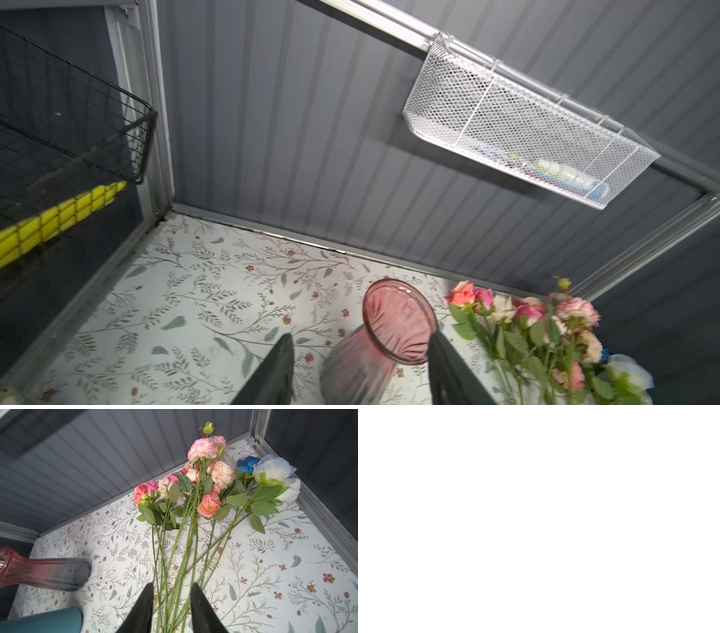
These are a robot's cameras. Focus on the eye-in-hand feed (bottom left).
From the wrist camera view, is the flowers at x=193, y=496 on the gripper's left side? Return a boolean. False
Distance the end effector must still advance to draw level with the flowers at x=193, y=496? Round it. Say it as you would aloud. Eleven inches
